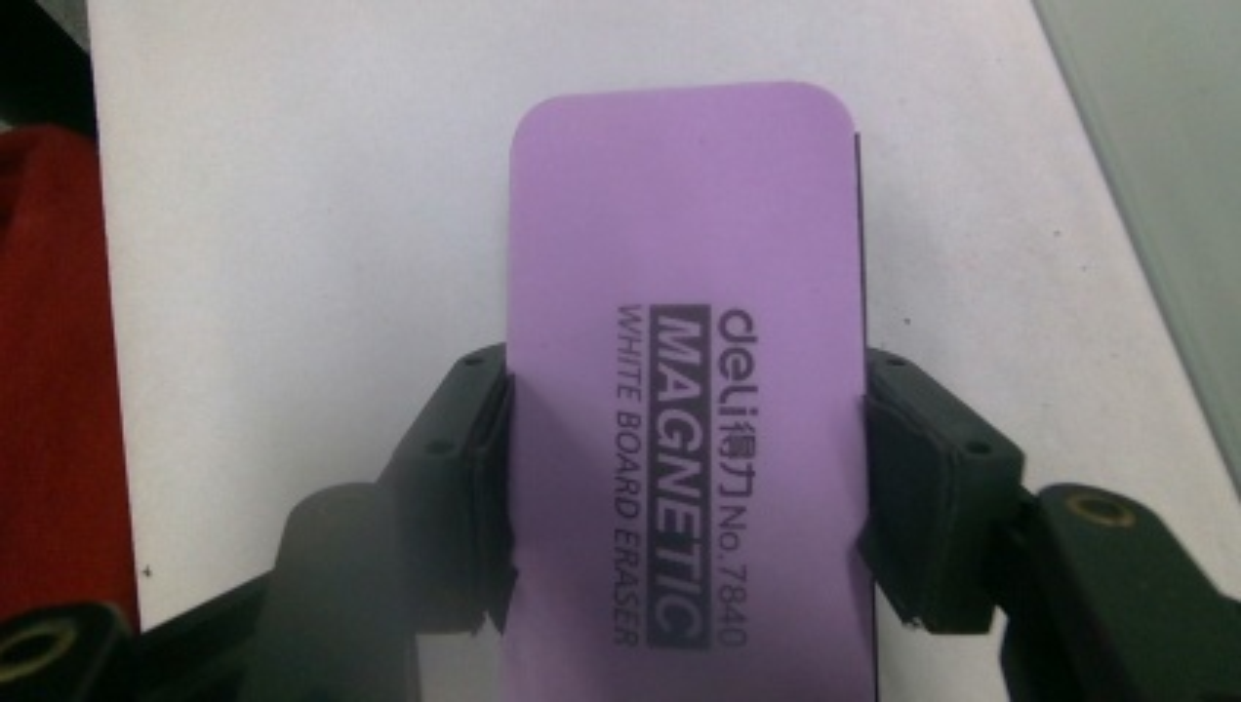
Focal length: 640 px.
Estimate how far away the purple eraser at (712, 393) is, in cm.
7.8
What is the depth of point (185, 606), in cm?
12.3
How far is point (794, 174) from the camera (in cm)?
8.0
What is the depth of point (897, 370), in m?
0.082
